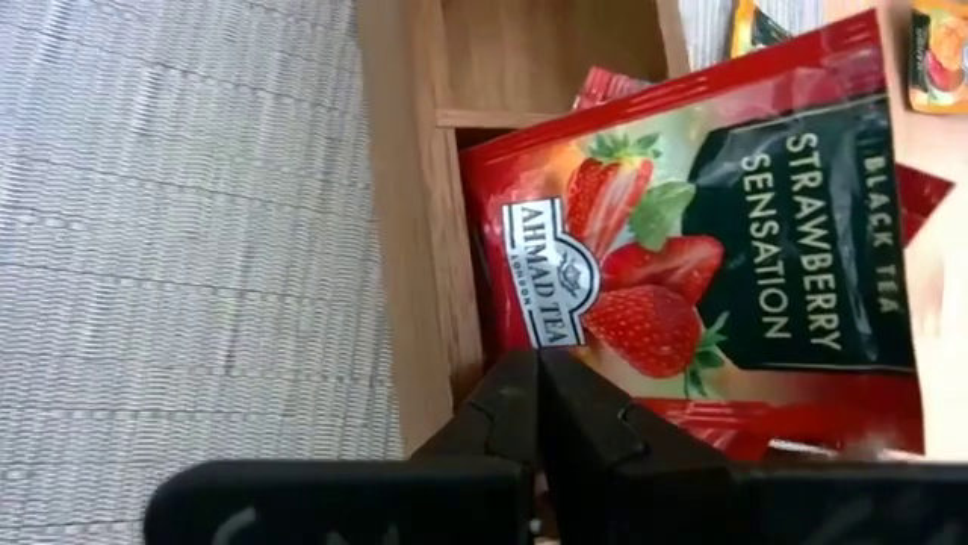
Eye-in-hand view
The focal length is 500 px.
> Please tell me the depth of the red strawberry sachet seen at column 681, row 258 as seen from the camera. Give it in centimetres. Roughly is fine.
Maybe 9 centimetres.
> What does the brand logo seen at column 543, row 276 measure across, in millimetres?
18 millimetres, roughly.
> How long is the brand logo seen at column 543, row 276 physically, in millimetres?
About 31 millimetres, I think.
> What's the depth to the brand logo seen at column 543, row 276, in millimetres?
I'd say 103 millimetres.
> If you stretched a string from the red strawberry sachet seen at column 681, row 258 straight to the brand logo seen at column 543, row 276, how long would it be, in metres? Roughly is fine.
Looks like 0.03 metres.
